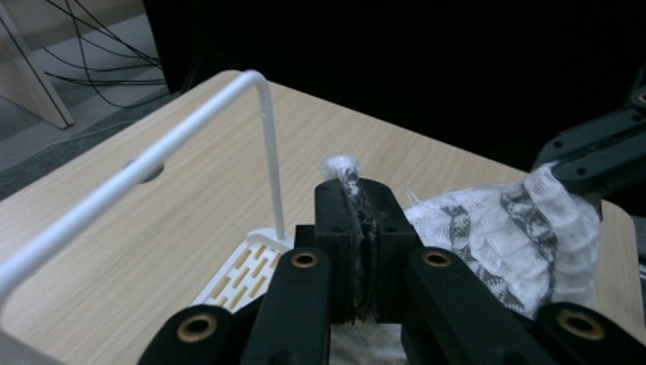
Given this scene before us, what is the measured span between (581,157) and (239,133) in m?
0.391

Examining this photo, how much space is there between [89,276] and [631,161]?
14.86 inches

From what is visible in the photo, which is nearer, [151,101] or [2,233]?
[2,233]

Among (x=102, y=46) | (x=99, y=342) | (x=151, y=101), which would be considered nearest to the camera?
(x=99, y=342)

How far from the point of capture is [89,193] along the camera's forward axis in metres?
0.363

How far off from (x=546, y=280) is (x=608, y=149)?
0.058m

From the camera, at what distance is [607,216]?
0.374 meters

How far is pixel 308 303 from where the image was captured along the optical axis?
2.25 inches

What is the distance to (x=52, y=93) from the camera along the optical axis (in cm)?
131.0

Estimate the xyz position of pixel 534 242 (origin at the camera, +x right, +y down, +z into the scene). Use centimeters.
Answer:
(6.4, 1.8, 10.0)

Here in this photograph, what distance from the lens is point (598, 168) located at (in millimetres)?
116

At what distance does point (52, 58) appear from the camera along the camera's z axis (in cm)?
170.5

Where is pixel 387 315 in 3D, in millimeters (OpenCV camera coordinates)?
(16, 32, 80)

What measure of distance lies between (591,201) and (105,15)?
173.8cm

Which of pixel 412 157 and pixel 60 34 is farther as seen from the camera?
pixel 60 34

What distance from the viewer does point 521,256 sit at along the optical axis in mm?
97

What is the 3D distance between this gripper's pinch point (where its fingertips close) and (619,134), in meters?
0.100

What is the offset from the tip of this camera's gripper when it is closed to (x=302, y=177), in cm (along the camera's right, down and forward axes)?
(-3.4, -1.4, 27.9)

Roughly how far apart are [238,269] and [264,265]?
0.075ft

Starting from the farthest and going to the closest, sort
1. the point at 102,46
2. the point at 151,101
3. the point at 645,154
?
the point at 102,46 → the point at 151,101 → the point at 645,154

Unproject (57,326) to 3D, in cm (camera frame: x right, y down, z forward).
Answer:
(-21.4, 11.6, 26.4)

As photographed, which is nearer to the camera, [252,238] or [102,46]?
[252,238]

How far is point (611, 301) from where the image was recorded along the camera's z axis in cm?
30.1

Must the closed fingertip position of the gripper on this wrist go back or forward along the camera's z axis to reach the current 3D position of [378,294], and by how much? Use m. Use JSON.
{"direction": "back", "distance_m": 0.034}

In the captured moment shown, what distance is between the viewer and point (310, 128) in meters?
0.456

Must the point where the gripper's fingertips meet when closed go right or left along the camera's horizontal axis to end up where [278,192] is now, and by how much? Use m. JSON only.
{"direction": "left", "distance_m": 0.044}

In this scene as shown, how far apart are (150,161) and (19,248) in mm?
303
